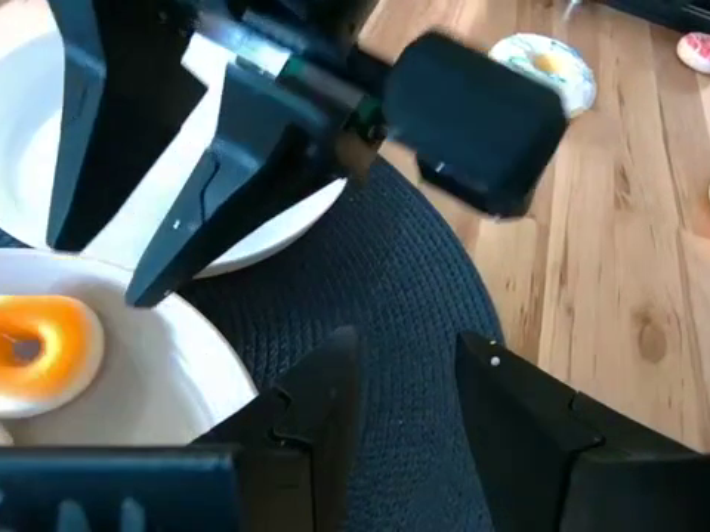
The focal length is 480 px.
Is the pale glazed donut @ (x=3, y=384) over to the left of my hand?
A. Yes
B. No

A.

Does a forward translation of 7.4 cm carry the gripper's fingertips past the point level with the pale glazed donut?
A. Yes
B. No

A.

